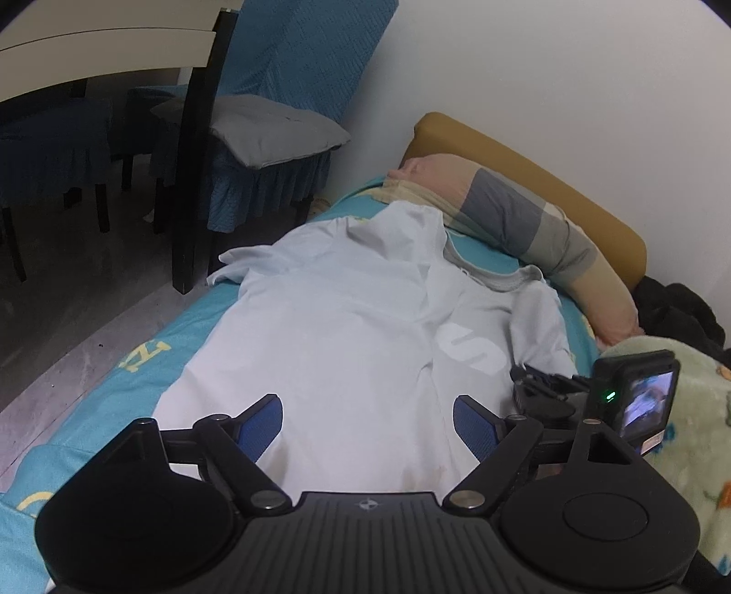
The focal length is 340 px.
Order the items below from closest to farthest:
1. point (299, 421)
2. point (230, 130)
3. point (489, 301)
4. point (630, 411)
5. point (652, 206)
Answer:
point (630, 411) → point (299, 421) → point (489, 301) → point (230, 130) → point (652, 206)

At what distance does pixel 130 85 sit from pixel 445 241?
46.34 inches

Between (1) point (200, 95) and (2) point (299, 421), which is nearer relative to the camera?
(2) point (299, 421)

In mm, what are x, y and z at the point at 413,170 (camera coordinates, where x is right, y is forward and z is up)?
(87, 652, 301)

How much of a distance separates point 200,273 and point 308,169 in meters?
0.422

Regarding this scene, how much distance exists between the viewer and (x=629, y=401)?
0.169 meters

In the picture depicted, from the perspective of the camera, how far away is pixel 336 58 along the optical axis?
0.767 meters

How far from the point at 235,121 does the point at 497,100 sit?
766 mm

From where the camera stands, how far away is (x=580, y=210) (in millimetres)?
828

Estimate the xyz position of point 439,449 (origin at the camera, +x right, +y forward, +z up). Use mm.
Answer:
(52, 244, -102)

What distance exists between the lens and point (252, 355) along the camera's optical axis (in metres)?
0.264

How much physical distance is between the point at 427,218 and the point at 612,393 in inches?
14.54

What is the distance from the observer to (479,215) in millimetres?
623

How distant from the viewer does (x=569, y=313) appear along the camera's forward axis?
1.904ft

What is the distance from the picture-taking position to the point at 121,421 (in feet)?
0.606

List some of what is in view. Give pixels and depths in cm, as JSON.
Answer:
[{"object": "white T-shirt", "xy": [347, 329], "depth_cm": 32.4}, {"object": "tan headboard", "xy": [533, 177], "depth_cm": 83.8}, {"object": "blue-covered chair", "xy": [308, 65], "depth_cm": 80.3}, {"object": "teal bed sheet", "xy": [137, 361], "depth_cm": 23.9}, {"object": "striped pillow", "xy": [516, 224], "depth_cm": 62.6}, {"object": "dark table leg", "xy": [192, 151], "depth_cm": 56.8}]

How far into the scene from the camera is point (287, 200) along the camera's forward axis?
88.7cm

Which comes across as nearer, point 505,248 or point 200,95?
point 200,95
